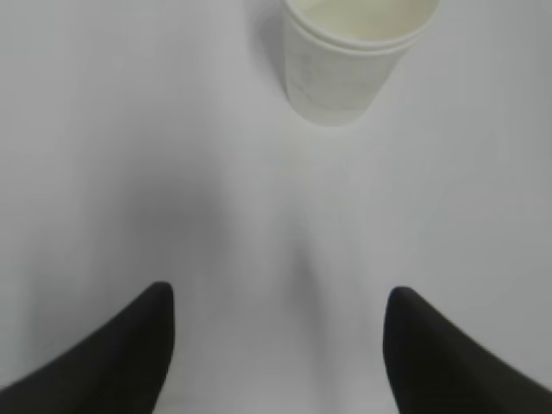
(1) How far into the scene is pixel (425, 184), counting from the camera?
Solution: about 23.9 centimetres
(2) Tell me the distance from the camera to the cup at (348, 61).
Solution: about 17.5 centimetres
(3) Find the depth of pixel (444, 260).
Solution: about 22.4 centimetres
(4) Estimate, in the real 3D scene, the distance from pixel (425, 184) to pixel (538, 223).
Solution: about 6.4 centimetres
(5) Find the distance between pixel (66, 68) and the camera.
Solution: about 25.4 centimetres
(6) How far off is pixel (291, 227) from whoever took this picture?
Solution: about 22.6 centimetres
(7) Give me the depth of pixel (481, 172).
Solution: about 24.3 centimetres
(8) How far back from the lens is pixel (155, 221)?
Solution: about 22.3 centimetres
